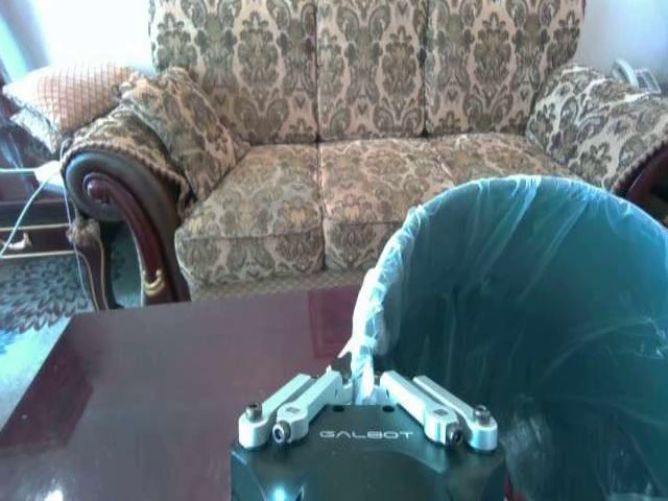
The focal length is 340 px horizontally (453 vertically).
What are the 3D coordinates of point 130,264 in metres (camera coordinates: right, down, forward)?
(-0.842, 0.028, 1.374)

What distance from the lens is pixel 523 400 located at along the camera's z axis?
31.5 centimetres

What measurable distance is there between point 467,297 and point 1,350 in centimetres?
190.0

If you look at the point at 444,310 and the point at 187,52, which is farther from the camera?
the point at 187,52

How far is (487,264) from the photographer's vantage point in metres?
0.288

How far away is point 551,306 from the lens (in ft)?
0.943

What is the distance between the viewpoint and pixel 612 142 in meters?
1.310

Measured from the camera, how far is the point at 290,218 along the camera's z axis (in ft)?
4.064

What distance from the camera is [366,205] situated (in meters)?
1.257

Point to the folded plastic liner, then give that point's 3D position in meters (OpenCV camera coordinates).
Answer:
(500, 271), at (0.139, 0.011, 0.290)

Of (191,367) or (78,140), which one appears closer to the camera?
(191,367)

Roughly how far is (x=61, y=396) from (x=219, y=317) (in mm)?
323

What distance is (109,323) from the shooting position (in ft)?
2.695

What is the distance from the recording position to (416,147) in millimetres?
1594

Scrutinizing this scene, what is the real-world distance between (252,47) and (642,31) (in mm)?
2181

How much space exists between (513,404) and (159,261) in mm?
1270

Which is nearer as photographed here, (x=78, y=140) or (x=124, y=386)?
(x=124, y=386)

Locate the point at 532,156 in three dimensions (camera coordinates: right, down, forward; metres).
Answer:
(0.872, -0.334, 1.515)
